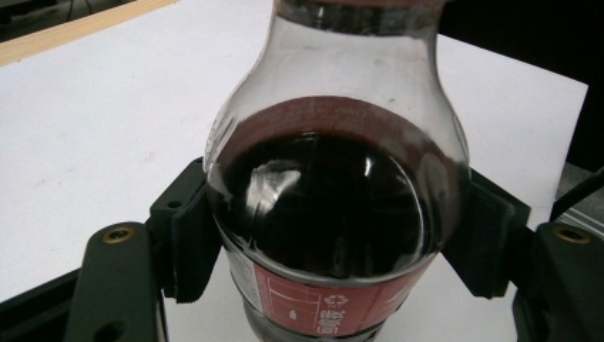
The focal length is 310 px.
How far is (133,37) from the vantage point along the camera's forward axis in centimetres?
36.8

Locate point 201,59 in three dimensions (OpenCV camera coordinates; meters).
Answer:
(-0.113, -0.126, 0.347)

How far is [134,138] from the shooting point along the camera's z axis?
26.5cm

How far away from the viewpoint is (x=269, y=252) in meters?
0.069

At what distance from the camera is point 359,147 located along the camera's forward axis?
0.066 meters

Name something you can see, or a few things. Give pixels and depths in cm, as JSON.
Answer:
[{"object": "bottle", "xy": [335, 198], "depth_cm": 6.6}]

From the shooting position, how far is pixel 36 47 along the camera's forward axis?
375mm

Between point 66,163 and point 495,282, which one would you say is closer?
point 495,282

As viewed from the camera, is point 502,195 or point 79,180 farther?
point 79,180

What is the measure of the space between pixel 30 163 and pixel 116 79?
117mm

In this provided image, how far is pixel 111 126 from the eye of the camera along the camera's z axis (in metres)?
0.273

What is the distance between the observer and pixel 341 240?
6.6cm

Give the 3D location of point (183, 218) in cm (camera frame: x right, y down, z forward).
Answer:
(-2.9, 1.1, 7.4)

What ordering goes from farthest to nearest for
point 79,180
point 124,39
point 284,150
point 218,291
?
point 124,39 > point 79,180 > point 218,291 > point 284,150

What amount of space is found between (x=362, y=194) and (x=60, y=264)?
0.707 ft

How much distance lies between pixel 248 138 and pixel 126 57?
0.346 meters

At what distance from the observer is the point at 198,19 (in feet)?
1.338

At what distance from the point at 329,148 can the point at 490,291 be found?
5.8 cm
